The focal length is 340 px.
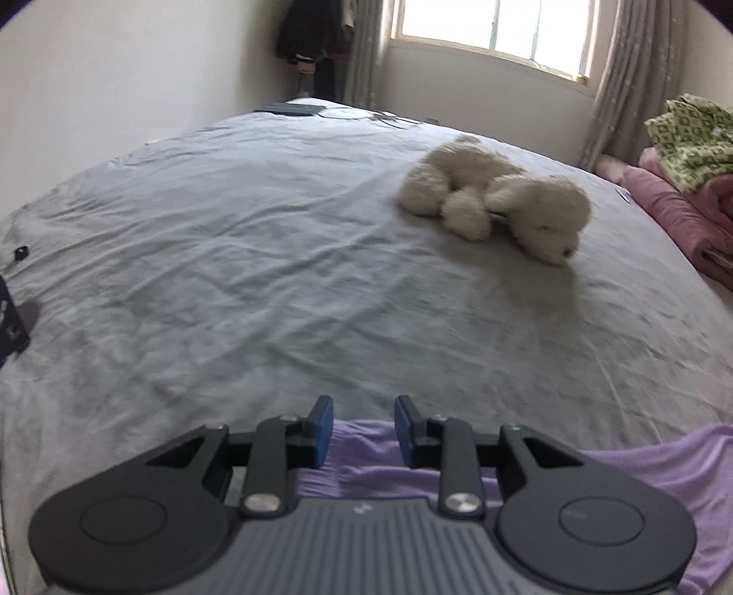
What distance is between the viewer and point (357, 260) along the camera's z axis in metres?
0.35

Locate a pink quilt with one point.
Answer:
[677,214]

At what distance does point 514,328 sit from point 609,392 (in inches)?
4.39

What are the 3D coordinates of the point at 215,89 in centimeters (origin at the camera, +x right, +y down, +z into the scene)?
(-81.3, -130.0, 145.0)

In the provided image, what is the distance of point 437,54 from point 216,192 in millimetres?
2141

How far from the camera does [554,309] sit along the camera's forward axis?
12.94 inches

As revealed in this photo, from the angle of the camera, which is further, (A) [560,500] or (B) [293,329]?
(B) [293,329]

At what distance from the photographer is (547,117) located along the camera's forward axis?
67.30 inches

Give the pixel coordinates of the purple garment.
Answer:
(642,476)

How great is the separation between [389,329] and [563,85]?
2378 millimetres

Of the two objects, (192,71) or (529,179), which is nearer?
(529,179)

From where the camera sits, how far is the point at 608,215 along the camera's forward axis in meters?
0.66

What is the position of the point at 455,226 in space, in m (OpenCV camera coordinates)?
(0.118, -0.123, 0.414)

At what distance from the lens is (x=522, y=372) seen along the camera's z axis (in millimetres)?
257

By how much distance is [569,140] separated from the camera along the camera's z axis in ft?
5.67

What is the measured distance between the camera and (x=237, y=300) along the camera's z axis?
0.28 meters

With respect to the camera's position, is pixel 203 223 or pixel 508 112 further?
pixel 508 112

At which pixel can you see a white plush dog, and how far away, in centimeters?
(495, 196), 39.1 centimeters

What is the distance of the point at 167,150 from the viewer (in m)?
0.68

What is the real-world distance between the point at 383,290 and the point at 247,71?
2079 millimetres
